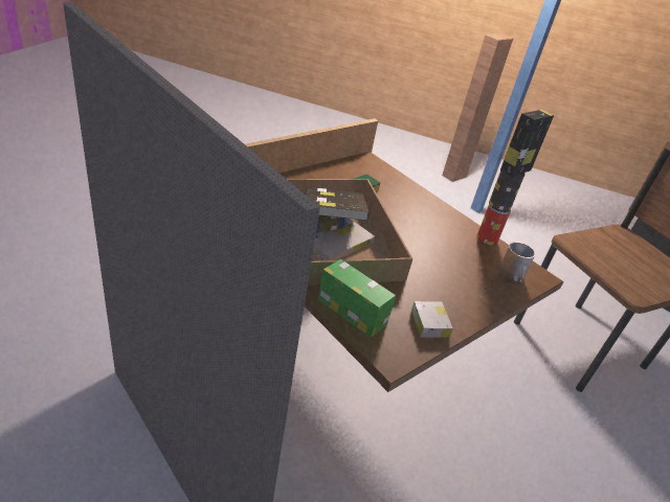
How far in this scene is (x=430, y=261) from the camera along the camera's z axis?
4.975 feet

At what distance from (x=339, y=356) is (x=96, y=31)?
4.600 ft

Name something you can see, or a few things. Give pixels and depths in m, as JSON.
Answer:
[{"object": "mug", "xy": [516, 264], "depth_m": 1.454}, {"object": "book", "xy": [341, 241], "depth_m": 1.489}, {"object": "can", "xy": [506, 191], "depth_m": 1.515}]

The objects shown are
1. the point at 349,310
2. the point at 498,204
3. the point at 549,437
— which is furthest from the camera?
the point at 549,437

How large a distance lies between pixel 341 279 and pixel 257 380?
0.397 m

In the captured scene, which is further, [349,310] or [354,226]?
[354,226]

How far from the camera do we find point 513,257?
1.452 m

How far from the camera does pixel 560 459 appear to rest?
1.840 meters

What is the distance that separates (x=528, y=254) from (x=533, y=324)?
1002mm

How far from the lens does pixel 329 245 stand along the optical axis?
57.66 inches

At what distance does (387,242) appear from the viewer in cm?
153.6

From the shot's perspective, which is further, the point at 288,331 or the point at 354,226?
the point at 354,226

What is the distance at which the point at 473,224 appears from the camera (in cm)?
171.4

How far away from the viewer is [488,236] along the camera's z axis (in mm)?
1608

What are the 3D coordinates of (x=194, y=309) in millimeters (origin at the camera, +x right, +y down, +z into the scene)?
(-274, 113, 1048)

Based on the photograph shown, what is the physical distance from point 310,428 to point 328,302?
0.679m

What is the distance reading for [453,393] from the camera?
6.562ft

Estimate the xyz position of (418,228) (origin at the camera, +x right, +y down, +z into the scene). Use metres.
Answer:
(0.254, -0.069, 1.645)
